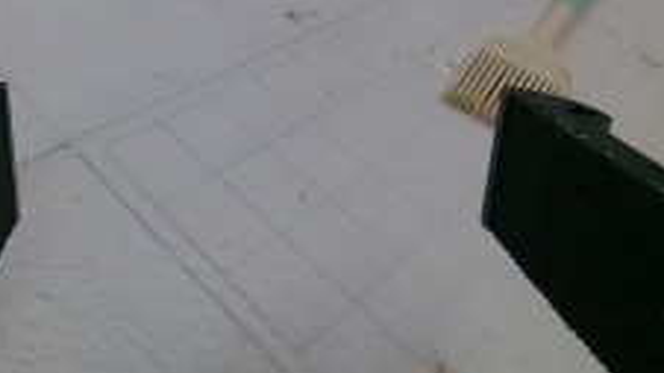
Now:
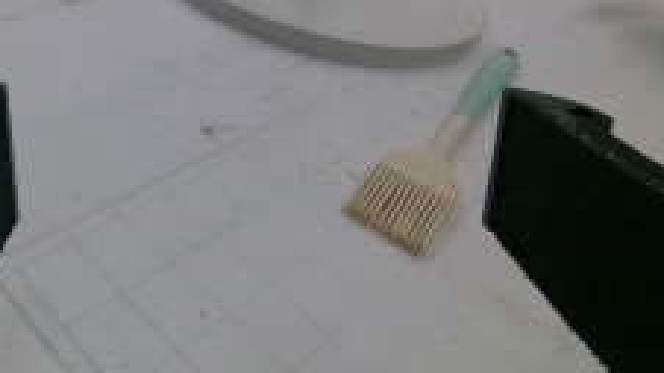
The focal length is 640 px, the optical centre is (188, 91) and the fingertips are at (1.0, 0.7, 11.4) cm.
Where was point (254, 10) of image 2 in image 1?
out of view
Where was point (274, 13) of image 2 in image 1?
out of view
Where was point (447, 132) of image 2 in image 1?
[550, 21]
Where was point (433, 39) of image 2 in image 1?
out of view
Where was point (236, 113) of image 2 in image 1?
out of view
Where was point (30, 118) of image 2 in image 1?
[103, 1]
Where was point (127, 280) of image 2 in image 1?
[221, 161]
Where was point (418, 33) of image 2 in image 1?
out of view
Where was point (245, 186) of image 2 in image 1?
[337, 71]
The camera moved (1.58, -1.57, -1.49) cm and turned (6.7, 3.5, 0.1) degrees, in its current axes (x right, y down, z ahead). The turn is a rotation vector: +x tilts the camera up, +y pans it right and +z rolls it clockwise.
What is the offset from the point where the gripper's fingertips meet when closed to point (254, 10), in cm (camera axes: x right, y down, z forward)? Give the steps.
In image 1: out of view, so can't triangulate
Depth by eye: about 33.4 cm
Right of the camera = (x - centre x) * depth / focal length = (254 - 188) * 33.4 / 640 = 3.4 cm
Down from the camera = (y - centre y) * depth / focal length = (10 - 91) * 33.4 / 640 = -4.2 cm
From the fingertips = (right, down, depth) - fingertips = (3.4, -4.2, 33.4) - (1.0, 0.7, 11.4) = (2.4, -4.9, 22.0) cm
Is that point where the fingertips would close? no
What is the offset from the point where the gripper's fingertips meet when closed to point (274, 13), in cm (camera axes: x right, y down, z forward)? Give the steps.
In image 1: out of view, so can't triangulate
Depth by eye: about 33.4 cm
Right of the camera = (x - centre x) * depth / focal length = (274 - 188) * 33.4 / 640 = 4.5 cm
Down from the camera = (y - centre y) * depth / focal length = (13 - 91) * 33.4 / 640 = -4.1 cm
From the fingertips = (right, down, depth) - fingertips = (4.5, -4.1, 33.4) - (1.0, 0.7, 11.4) = (3.5, -4.8, 22.0) cm
Is that point where the fingertips would close? no
